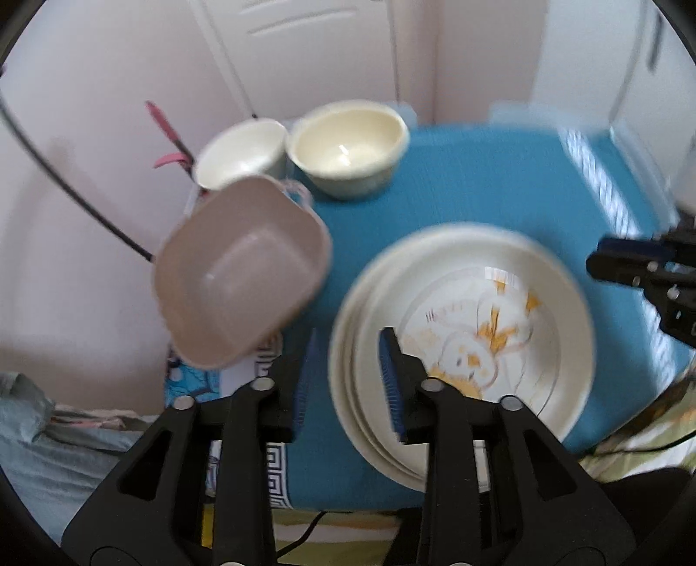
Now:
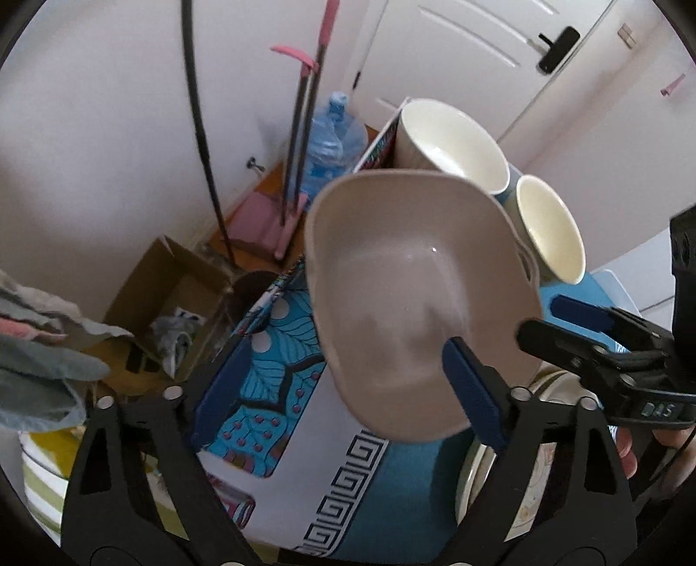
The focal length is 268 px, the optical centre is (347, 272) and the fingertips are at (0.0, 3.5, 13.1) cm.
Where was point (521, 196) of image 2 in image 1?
[301, 145]
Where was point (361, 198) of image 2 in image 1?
[186, 246]
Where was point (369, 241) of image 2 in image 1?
[218, 259]
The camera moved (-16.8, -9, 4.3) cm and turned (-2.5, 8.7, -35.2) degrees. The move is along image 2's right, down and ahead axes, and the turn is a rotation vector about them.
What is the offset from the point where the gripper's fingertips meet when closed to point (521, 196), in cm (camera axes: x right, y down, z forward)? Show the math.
In image 1: (301, 145)
Lens distortion: too large to triangulate
Estimated depth ≈ 23.7 cm
Right of the camera ≈ 18.8 cm
Down from the camera ≈ -8.2 cm
Offset = (right, down, depth) − fingertips = (18.8, -8.2, 23.7) − (0.0, 3.5, 13.1) = (18.8, -11.7, 10.6) cm
Would the fingertips close on that exact spot? no
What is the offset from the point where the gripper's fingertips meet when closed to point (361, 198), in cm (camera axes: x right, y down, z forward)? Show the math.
In image 1: (186, 246)
Lens distortion: too large to triangulate
Estimated depth ≈ 16.1 cm
Right of the camera = (x − centre x) × depth ÷ focal length = (361 − 347) × 16.1 ÷ 268 = 0.8 cm
Down from the camera = (y − centre y) × depth ÷ focal length = (198 − 272) × 16.1 ÷ 268 = -4.4 cm
Offset = (right, down, depth) − fingertips = (0.8, -4.4, 16.1) − (0.0, 3.5, 13.1) = (0.8, -7.9, 3.0) cm
Would the fingertips close on that exact spot? no
